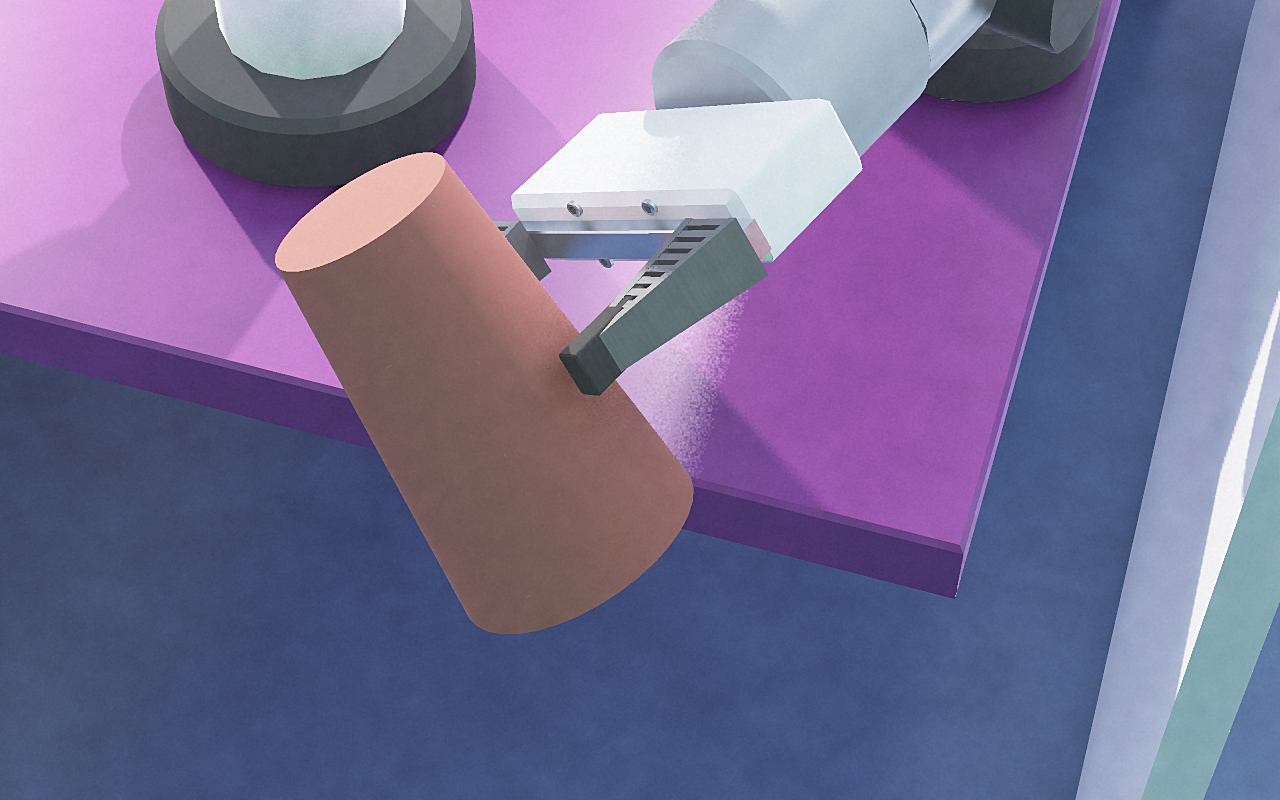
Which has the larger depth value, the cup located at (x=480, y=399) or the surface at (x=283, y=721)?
surface at (x=283, y=721)
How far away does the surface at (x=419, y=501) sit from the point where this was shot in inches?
24.0
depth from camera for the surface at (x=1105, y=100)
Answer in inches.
75.7
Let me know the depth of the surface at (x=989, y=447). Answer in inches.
31.1
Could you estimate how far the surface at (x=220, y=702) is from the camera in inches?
61.2
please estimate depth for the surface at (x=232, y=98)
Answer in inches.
33.2
